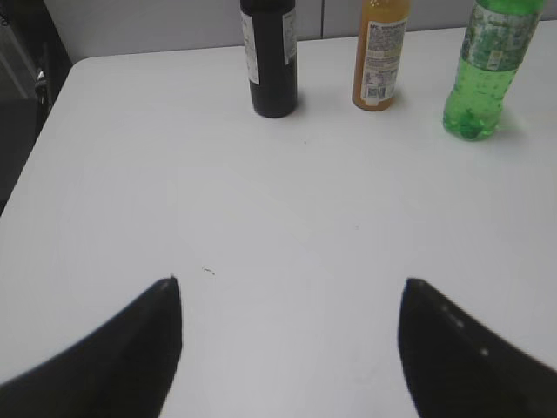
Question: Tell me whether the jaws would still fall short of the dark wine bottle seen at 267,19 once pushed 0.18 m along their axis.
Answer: yes

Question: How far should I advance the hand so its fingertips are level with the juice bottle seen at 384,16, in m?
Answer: 0.383

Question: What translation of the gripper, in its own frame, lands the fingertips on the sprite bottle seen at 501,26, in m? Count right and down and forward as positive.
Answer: 0.191, -0.080, 0.310

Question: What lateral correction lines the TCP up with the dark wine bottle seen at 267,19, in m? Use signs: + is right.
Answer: -0.019

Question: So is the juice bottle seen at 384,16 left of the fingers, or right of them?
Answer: right

